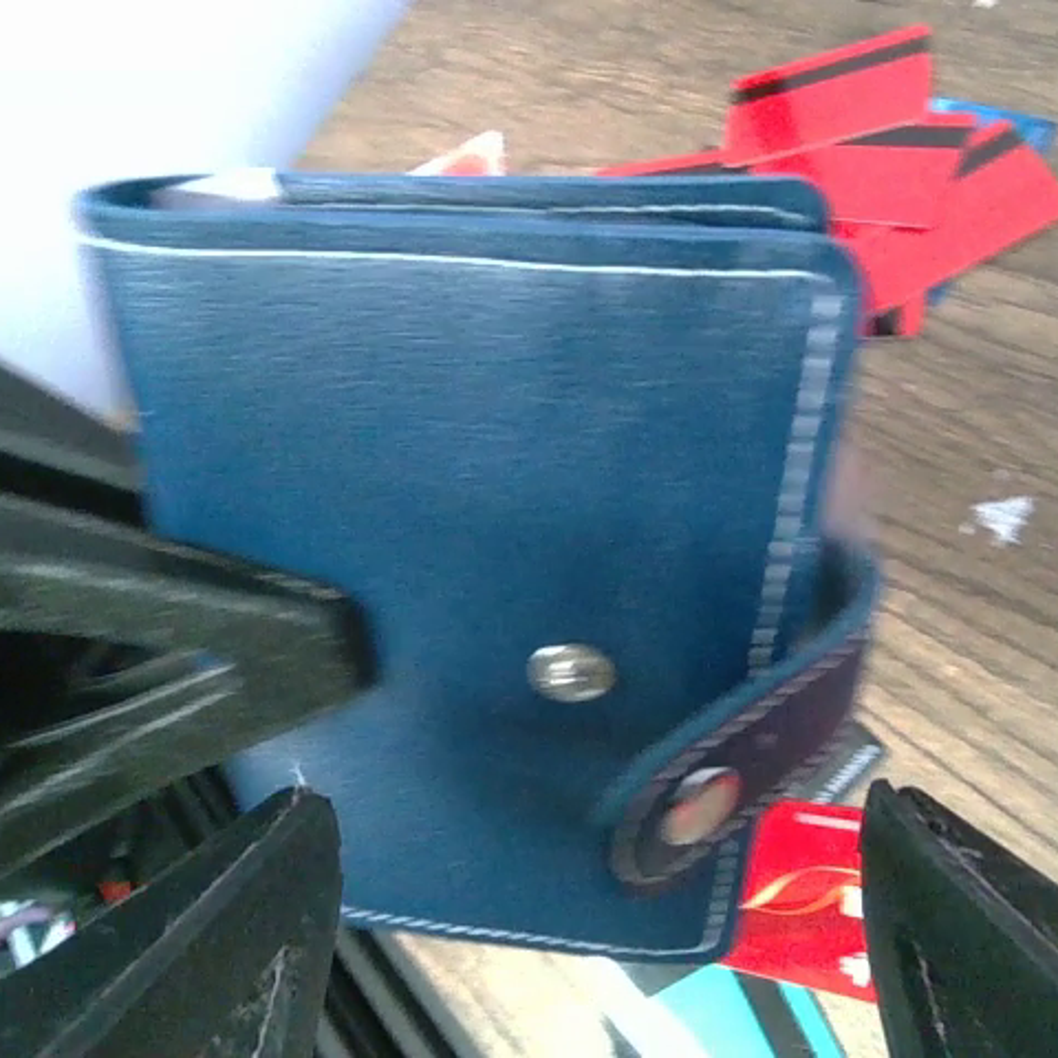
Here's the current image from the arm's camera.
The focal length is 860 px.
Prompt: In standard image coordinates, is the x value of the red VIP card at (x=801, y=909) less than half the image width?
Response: no

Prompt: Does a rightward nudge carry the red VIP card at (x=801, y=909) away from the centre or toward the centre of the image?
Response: away from the centre

